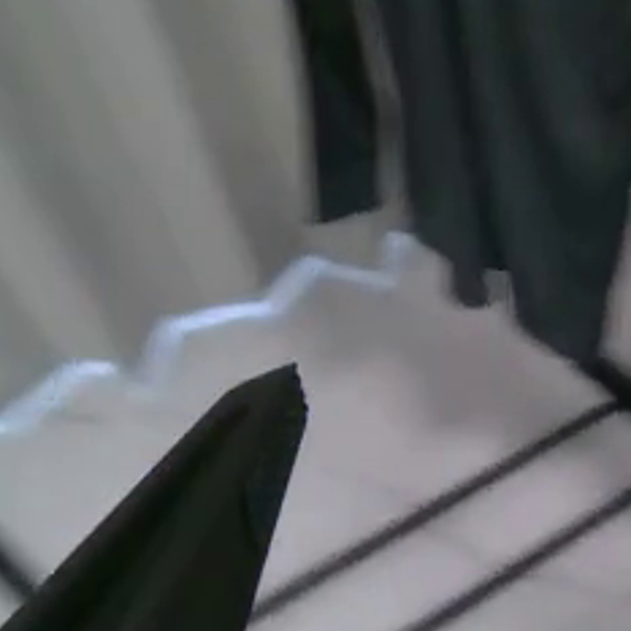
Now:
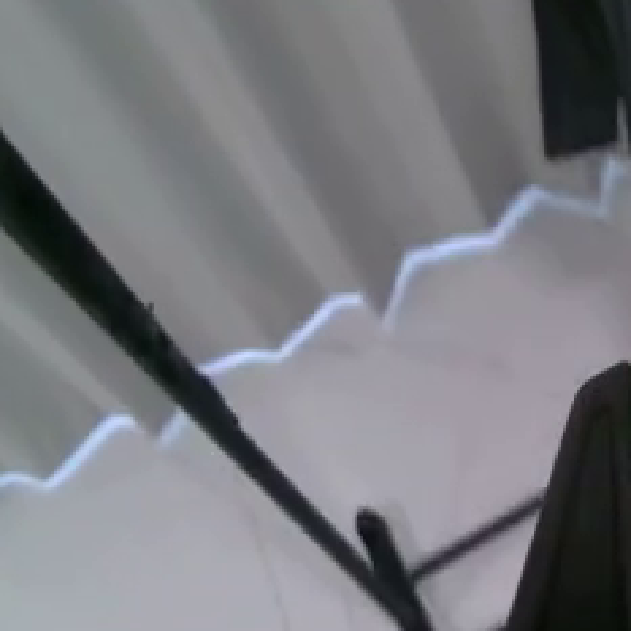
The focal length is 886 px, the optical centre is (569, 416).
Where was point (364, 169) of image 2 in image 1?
[121, 220]
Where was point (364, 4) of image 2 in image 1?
[129, 40]
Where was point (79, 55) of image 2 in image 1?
out of view
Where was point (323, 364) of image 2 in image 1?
[61, 437]
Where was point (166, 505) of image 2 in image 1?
out of view
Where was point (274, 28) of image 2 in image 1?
[20, 52]
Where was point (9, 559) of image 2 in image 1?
out of view
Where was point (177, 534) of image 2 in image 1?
out of view
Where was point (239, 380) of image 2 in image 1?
out of view
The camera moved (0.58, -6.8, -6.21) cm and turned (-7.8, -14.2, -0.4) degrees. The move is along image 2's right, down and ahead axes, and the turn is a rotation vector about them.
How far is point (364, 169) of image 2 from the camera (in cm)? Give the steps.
Same point in image 1: (121, 220)
Lens distortion: small
Without the rotation = (121, 220) rotated by (7.8, 14.2, 0.4) degrees = (361, 109)
Parallax in y = 109 - 169 = -60 px
Pixels from centre = 109 - 416 = -307 px
Depth = (focal length * move down - pixels from centre * move ahead) / parallax = (886 * (-6.8) - (-307) * (-6.21)) / (-60) = (-6024.8 - 1906.47) / (-60) = -7931.27 / (-60) = 132.2 cm
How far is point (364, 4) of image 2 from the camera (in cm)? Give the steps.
Same point in image 1: (129, 40)
Lens distortion: too large to triangulate
Depth by eye ~ 117.8 cm
